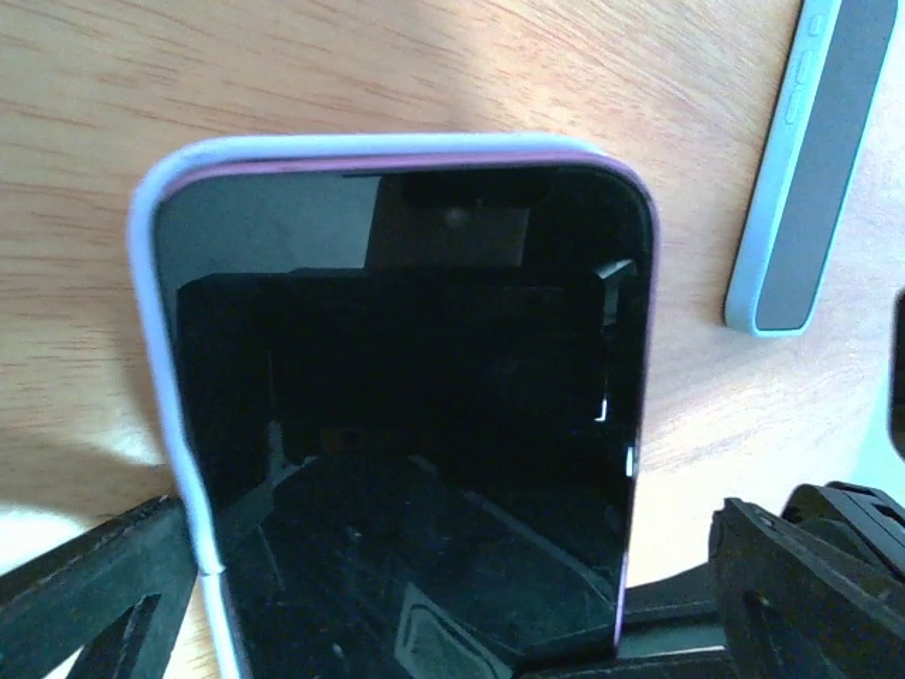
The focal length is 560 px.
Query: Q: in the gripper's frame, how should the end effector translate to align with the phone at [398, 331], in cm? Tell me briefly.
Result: Move the gripper 0.9 cm left and 3.4 cm up.
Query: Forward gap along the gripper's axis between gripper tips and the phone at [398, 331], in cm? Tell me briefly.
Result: That'd be 0.8 cm.
